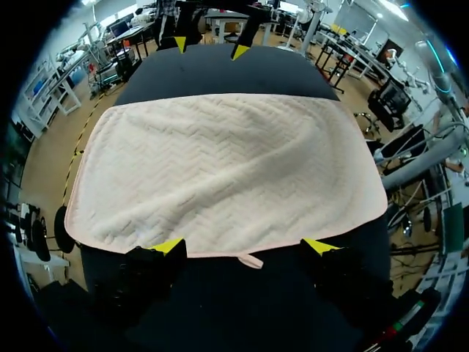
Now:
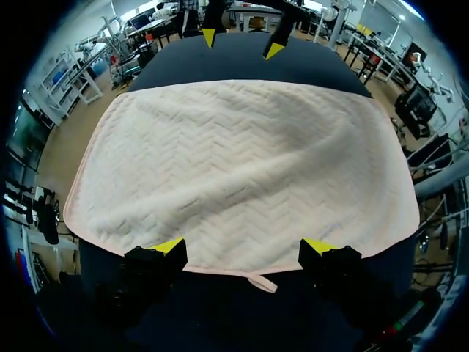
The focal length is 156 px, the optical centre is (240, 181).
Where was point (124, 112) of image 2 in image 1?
[116, 125]
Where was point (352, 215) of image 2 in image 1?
[319, 201]
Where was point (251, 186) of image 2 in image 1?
[234, 184]
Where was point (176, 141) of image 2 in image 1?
[168, 151]
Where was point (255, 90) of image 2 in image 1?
[232, 103]
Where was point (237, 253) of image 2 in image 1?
[228, 238]
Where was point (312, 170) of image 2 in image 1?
[281, 168]
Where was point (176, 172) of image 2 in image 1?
[172, 177]
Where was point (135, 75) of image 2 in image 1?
[113, 83]
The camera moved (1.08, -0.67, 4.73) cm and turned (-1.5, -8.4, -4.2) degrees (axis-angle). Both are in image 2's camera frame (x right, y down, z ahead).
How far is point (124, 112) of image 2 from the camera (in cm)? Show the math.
In image 1: (116, 125)
Lens distortion: too large to triangulate
Estimated depth ≈ 22.4 cm
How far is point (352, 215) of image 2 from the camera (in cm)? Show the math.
In image 1: (319, 201)
Lens distortion: too large to triangulate
Estimated depth ≈ 17.0 cm
